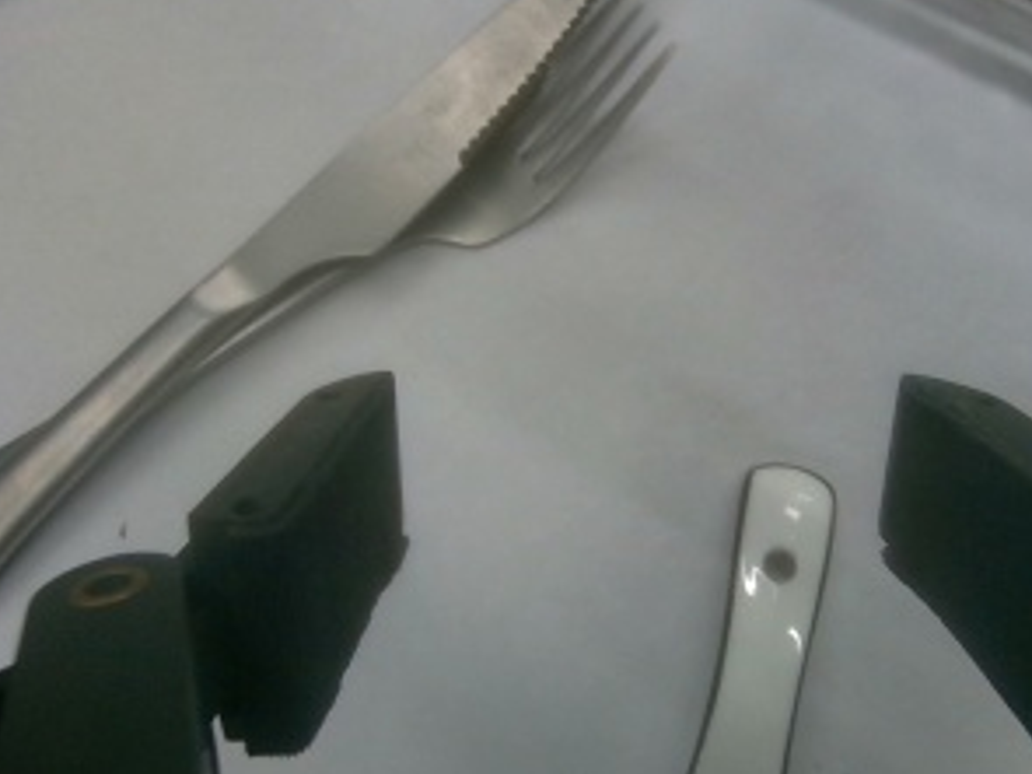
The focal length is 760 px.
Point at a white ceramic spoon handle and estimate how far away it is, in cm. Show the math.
Position in the image: (771, 632)
Edge pixels: (729, 624), (808, 639)
Size in the image = sqrt((808 - 729)^2 + (639 - 624)^2) = 80 px
Real size ≈ 1.5 cm
Distance from the camera = focal length * real size / size in the image = 760 * 1.5 / 80 = 14.2 cm
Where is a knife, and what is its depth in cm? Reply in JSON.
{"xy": [358, 173], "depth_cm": 15.6}
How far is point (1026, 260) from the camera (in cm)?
15.6
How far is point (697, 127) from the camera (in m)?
0.17
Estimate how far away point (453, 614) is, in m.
0.15
